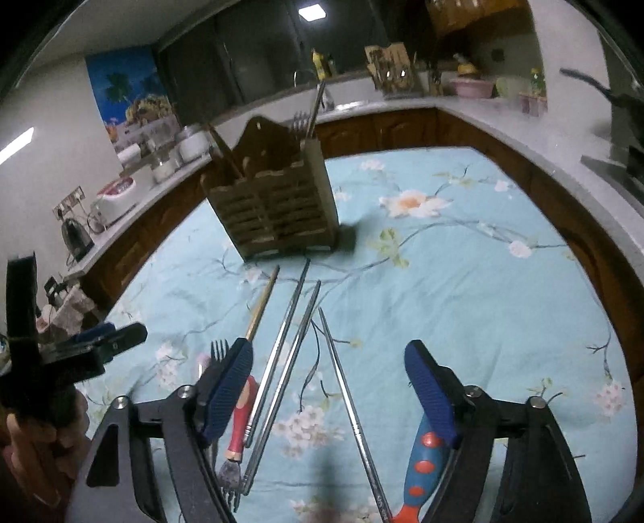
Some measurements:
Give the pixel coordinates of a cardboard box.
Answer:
I don't see the cardboard box anywhere in the frame.
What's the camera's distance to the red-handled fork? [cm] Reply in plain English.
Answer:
From the lens, the red-handled fork is about 16.8 cm away.
